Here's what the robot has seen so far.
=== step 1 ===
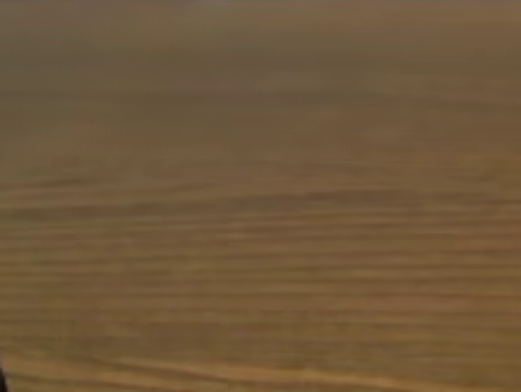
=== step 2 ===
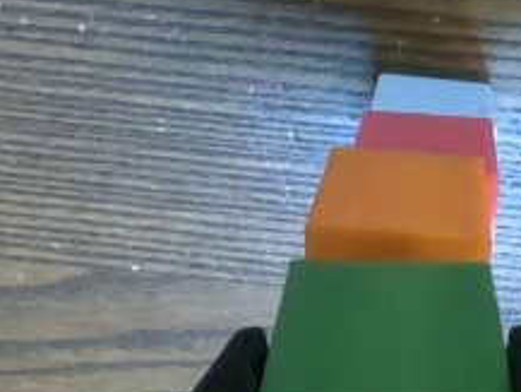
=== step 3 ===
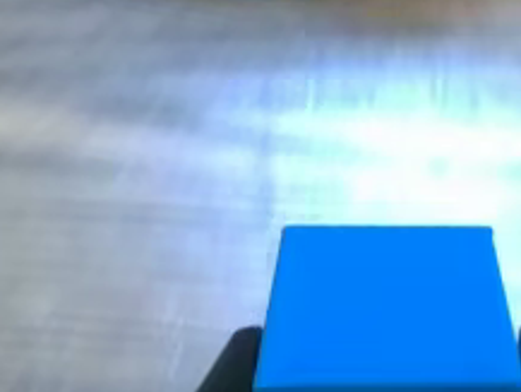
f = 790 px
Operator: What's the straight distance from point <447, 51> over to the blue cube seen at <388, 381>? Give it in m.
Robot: Somewhere around 0.09 metres.
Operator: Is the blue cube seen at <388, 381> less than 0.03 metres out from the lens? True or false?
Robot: false
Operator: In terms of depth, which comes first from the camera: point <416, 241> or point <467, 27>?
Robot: That's point <416, 241>.
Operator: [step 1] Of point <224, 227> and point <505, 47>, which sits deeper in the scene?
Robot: Point <505, 47>, it's more distant.
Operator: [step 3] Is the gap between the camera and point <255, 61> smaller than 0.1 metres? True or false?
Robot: false
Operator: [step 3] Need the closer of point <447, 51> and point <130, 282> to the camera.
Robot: I'd say point <447, 51>.
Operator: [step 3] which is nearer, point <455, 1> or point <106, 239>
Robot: Pretty sure it's point <455, 1>.
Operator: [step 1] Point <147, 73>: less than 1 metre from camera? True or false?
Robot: true
